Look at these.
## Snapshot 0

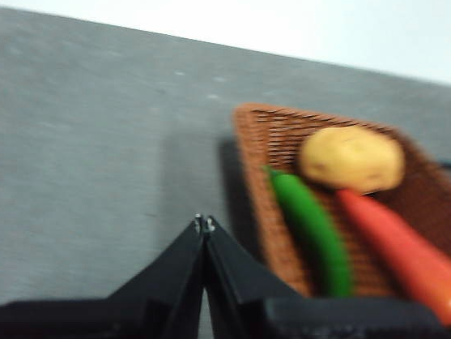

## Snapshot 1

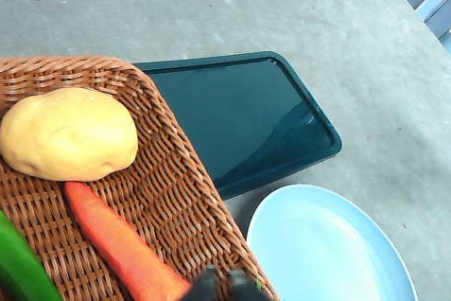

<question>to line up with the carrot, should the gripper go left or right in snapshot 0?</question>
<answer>right</answer>
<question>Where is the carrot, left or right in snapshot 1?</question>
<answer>left</answer>
